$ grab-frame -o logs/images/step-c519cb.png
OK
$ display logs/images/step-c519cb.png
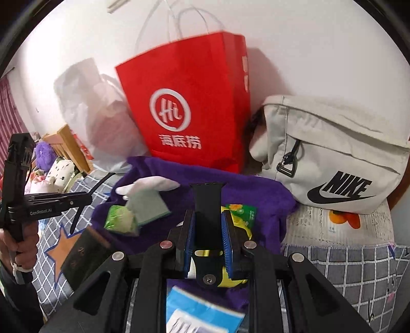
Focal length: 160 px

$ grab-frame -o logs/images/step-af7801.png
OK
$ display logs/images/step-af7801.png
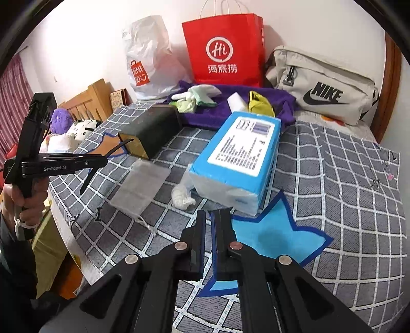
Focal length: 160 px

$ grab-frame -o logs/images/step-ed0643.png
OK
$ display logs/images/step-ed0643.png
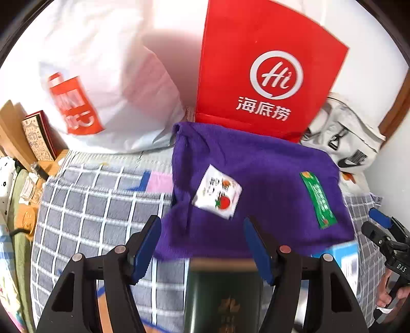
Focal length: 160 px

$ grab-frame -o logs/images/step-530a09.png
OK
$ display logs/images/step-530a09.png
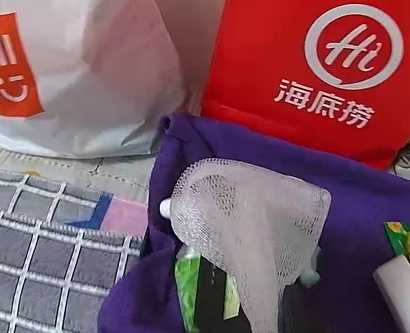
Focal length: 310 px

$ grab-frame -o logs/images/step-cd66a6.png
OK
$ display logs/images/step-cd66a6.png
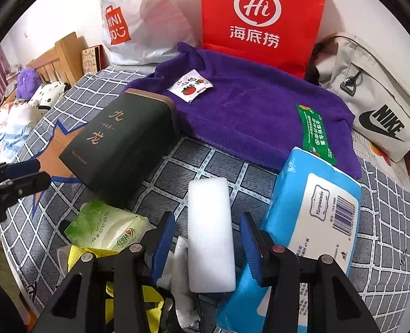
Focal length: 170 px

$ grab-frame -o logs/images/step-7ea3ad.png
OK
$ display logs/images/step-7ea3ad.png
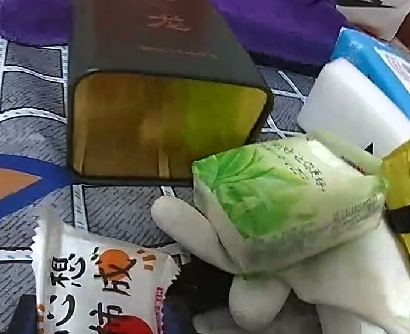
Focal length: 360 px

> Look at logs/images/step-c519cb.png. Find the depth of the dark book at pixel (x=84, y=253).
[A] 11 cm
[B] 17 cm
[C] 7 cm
[B]
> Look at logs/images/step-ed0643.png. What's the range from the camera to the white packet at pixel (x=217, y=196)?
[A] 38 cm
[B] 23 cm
[B]
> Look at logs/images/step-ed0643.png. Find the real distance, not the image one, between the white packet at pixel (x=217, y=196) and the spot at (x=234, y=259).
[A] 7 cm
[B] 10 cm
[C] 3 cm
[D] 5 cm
[B]
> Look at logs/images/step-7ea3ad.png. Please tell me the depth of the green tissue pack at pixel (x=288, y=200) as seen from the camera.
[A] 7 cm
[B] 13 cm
[B]
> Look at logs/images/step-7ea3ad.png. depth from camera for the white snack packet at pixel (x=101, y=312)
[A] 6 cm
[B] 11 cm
[B]
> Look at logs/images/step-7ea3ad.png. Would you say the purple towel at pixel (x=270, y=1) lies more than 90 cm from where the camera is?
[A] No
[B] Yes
[A]
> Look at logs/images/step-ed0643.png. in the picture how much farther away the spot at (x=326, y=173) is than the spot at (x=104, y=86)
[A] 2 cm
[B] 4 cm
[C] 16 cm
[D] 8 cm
[C]
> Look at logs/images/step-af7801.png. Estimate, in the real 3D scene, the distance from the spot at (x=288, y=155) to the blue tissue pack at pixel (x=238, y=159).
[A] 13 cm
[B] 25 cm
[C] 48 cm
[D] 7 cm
[A]
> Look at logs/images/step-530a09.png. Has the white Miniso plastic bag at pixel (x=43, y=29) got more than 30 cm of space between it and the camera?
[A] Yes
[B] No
[B]
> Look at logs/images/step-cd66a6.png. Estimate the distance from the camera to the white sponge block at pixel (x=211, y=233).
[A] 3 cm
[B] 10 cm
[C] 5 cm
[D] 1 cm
[B]
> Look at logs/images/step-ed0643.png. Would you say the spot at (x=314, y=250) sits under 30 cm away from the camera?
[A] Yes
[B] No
[A]
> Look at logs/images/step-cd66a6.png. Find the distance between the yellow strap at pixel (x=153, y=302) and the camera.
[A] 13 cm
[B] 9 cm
[B]
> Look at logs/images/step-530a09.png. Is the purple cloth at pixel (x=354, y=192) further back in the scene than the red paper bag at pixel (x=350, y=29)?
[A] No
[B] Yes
[B]
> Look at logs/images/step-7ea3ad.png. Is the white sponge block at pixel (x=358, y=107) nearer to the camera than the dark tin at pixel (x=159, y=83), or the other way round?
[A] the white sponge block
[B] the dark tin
[B]
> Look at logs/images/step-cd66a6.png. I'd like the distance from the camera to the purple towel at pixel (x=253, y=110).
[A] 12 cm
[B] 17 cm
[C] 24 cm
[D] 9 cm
[C]
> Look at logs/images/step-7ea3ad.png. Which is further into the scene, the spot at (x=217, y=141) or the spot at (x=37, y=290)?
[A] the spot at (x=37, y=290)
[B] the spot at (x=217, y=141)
[B]
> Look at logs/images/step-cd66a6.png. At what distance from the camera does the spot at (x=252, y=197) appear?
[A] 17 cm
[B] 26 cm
[A]
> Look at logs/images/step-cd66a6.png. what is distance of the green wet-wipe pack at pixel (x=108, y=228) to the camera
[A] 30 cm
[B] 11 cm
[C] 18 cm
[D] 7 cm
[B]
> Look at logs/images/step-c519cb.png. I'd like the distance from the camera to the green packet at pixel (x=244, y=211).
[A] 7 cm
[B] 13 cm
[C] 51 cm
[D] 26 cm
[D]
